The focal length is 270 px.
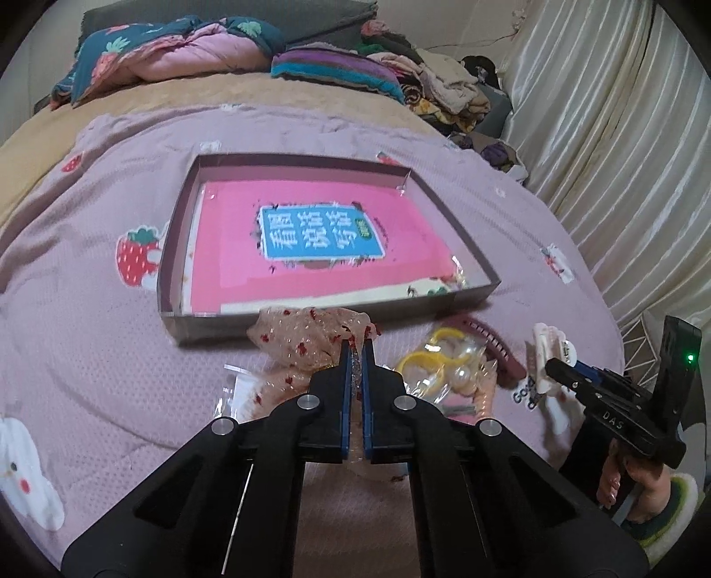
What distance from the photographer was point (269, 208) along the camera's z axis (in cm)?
28.4

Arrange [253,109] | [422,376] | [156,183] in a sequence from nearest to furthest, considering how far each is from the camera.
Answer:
[422,376], [156,183], [253,109]

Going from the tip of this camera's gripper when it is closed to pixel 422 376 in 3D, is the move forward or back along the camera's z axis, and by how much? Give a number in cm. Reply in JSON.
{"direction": "forward", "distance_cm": 6.2}

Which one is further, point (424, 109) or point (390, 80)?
point (424, 109)

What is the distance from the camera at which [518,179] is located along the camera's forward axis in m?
1.323

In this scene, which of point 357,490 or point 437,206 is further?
point 437,206

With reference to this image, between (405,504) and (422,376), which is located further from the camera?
(422,376)

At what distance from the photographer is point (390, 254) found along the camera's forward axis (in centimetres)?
28.8

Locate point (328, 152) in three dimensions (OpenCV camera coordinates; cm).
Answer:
(-4.4, -21.3, 41.0)

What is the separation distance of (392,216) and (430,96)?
5.171 ft

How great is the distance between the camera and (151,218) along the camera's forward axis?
220mm

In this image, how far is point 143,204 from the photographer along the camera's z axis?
0.225 meters

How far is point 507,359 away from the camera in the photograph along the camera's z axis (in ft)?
0.725

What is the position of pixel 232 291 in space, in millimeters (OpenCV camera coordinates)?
(-99, 6, 206)

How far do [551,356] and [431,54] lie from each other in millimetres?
2132

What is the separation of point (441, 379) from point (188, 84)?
1096mm

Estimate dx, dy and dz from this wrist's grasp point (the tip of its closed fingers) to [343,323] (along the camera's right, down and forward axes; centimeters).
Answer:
(-0.6, -1.5, 0.8)

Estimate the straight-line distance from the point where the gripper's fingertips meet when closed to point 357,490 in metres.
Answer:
0.095

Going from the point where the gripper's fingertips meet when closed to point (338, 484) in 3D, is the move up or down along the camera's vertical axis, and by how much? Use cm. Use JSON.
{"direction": "down", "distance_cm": 9.0}

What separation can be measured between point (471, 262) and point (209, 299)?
27.0cm

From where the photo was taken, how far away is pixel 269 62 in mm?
872

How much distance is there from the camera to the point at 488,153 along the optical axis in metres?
1.352

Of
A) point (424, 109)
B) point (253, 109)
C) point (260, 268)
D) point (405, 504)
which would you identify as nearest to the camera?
point (405, 504)

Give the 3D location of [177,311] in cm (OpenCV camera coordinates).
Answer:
(-13.2, 2.1, 17.3)

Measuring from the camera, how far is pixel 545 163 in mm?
1243

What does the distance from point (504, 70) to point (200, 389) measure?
234.5cm

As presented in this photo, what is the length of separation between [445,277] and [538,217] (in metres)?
0.408
